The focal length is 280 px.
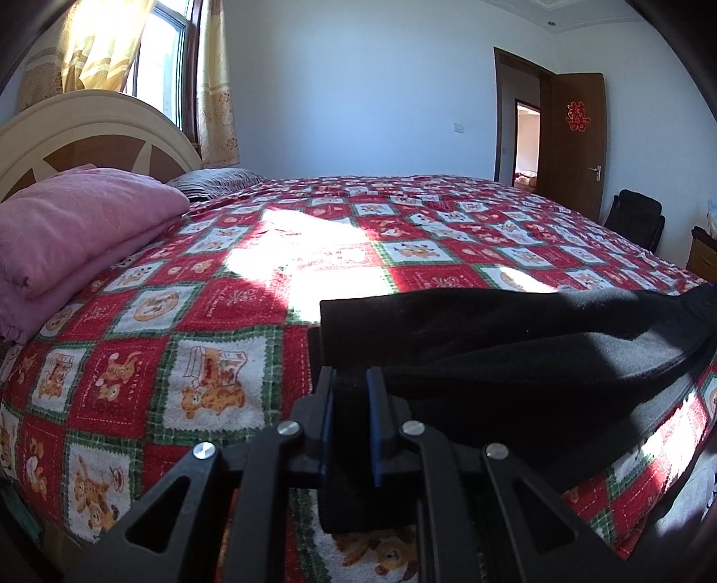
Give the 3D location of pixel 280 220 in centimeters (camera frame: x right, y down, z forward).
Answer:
(-13.0, -15.9, 48.5)

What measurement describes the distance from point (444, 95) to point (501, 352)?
2667mm

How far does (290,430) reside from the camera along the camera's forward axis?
7.5 cm

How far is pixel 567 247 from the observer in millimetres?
400

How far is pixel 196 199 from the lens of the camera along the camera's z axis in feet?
2.774

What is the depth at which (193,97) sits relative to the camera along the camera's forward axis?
3.815ft

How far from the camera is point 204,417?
0.138m

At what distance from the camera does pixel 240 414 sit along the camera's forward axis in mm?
140

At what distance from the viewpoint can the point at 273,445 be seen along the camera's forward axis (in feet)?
0.222

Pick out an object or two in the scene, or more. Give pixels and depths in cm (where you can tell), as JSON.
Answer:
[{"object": "red checked bear-pattern cover", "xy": [215, 278], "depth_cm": 26.9}, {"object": "striped pillow", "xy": [215, 180], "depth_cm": 95.4}, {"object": "open brown door", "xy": [576, 139]}, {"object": "black bag", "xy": [637, 220]}, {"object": "folded pink blanket", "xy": [76, 224]}, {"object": "headboard", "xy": [90, 130]}]

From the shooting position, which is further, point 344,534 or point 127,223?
point 127,223

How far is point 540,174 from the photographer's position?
2.367 metres

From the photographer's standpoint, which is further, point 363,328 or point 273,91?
point 273,91

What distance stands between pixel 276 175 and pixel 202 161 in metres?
0.846

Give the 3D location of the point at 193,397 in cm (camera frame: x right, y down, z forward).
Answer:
(-10.0, 5.8, 14.7)

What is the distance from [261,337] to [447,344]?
124 millimetres

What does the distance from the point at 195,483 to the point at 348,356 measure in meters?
0.103
